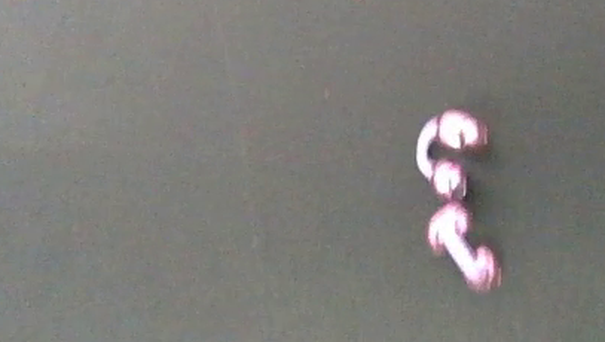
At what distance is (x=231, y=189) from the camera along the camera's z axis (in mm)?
276

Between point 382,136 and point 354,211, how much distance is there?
32 millimetres

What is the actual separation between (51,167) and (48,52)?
71 mm

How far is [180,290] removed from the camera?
272 mm

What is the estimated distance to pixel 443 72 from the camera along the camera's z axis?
0.249 meters

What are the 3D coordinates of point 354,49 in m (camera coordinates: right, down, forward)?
(0.022, -0.051, 0.270)

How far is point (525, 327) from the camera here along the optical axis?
21.0 cm

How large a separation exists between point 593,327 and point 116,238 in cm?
20.1

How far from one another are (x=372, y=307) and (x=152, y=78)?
0.159 metres

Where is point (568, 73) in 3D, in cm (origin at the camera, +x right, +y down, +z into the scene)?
(9.7, -3.5, 22.7)

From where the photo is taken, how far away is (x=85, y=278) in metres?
0.297

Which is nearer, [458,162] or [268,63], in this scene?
[458,162]

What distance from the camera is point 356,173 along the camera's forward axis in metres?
0.253

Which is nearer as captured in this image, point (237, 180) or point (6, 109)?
point (237, 180)

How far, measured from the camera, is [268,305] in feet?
0.828

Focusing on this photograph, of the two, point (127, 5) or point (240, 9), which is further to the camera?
point (127, 5)

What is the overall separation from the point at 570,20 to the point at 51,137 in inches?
9.96

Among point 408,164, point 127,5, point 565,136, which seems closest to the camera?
point 565,136

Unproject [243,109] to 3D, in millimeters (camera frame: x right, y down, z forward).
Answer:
(-26, -27, 286)

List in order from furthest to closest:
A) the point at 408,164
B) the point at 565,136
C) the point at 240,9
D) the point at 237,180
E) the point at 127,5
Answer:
the point at 127,5 → the point at 240,9 → the point at 237,180 → the point at 408,164 → the point at 565,136

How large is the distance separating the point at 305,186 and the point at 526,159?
87mm

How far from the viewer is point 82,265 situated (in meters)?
0.300

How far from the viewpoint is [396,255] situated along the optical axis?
23.6cm
